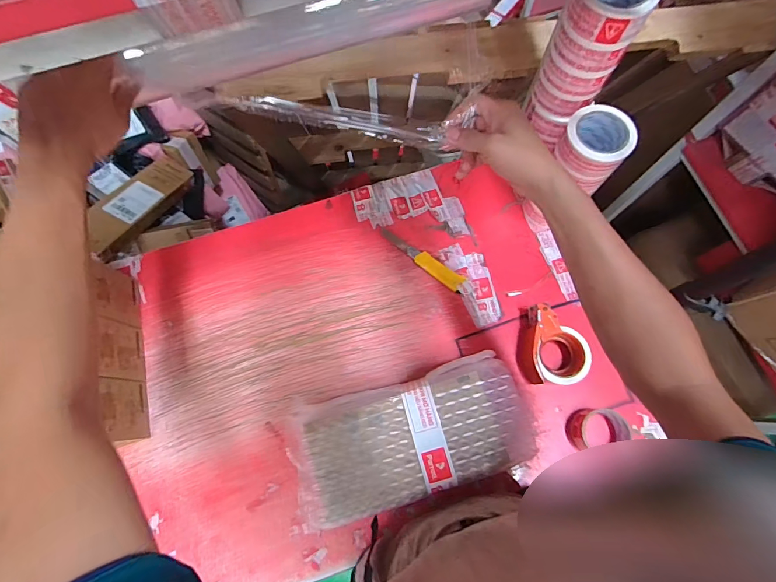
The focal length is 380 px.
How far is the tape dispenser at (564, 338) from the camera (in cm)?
71.9
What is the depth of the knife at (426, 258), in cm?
79.3
